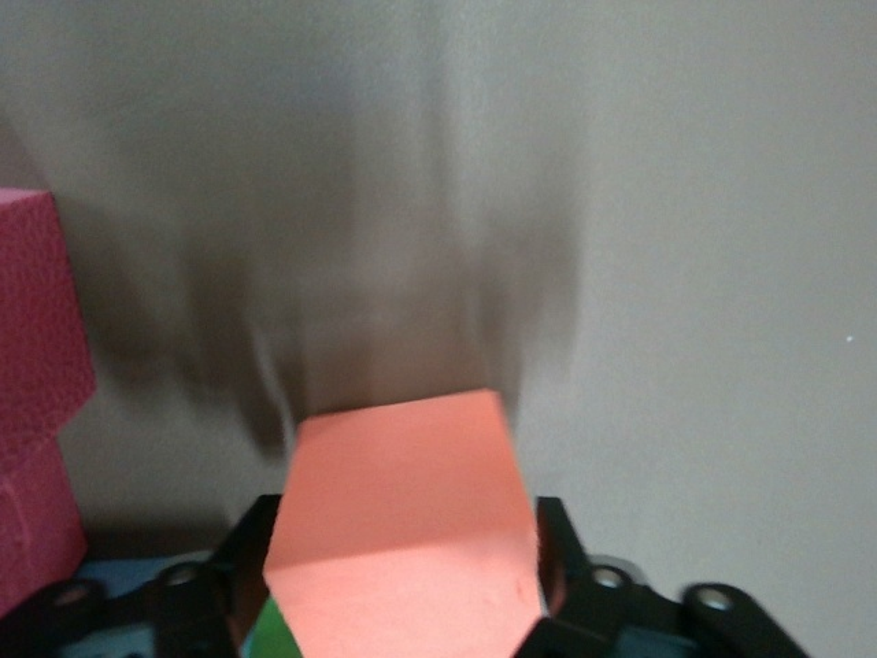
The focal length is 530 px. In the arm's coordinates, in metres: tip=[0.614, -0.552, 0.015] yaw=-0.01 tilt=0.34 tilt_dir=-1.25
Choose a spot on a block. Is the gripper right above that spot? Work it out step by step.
Block: at (403, 528)
Where the gripper would land: (409, 535)
Error right in the image ≈ -0.001 m
Error up in the image ≈ 0.035 m
Image right, in the arm's axes = (cos(yaw), sin(yaw)) = (cos(-0.01), sin(-0.01)) = (1.000, -0.010)
Image up, in the arm's axes = (-sin(yaw), cos(yaw)) = (0.010, 1.000)
Move = error right · image right + error up · image up = -0.001 · (1.000, -0.010) + 0.035 · (0.010, 1.000) = (-0.001, 0.035) m
Goal = tip + move = (0.614, -0.552) + (-0.001, 0.035) = (0.613, -0.517) m
Length of the move = √((-0.001)² + 0.035²) = 0.035 m
Lined up (within 0.02 m)? 0.035 ≥ 0.02, so no
